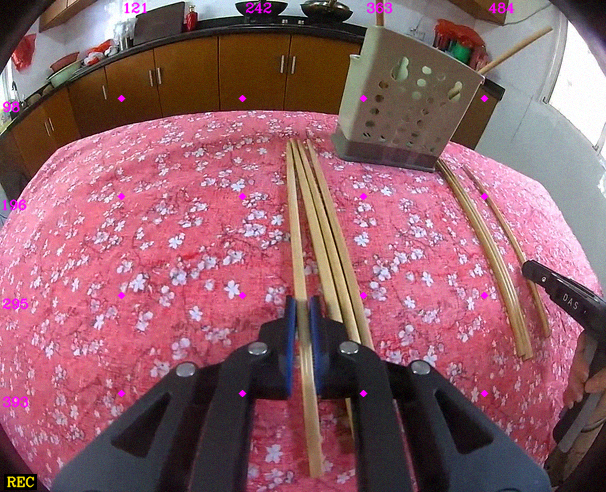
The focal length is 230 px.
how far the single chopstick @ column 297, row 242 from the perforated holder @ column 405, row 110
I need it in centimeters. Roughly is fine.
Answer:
Roughly 17 centimeters in a straight line.
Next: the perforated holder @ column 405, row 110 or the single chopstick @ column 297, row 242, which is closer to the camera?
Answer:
The single chopstick.
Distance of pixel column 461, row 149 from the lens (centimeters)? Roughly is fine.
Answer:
I'd say 33 centimeters.
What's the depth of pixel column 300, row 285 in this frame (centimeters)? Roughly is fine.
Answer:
Looks like 13 centimeters.
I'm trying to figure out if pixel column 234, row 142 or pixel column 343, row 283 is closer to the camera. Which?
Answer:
Closer: pixel column 343, row 283
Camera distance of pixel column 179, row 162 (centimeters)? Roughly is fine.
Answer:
Somewhere near 19 centimeters.
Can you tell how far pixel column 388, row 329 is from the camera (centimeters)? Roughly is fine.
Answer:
Roughly 12 centimeters.
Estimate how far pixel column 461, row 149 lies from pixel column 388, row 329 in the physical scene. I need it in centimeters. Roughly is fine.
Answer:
Just about 39 centimeters.
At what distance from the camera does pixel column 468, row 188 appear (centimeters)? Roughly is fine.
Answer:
Pixel column 468, row 188 sits about 24 centimeters away.
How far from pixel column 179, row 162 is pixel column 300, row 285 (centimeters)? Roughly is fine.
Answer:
Looks like 17 centimeters.
